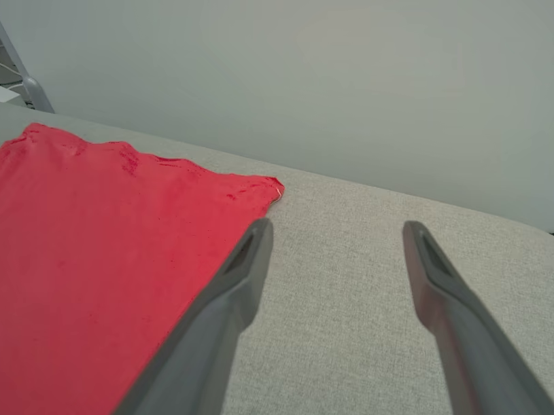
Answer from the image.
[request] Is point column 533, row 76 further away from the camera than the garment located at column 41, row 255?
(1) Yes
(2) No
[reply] 1
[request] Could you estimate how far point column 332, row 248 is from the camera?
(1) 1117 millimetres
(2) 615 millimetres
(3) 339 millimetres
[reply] 3
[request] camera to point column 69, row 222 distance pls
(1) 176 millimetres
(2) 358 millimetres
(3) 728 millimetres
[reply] 2
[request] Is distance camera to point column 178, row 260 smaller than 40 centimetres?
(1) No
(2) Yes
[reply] 2
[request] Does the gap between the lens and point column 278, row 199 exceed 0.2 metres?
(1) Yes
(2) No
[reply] 1
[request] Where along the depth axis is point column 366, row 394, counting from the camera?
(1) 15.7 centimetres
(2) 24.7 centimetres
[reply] 2
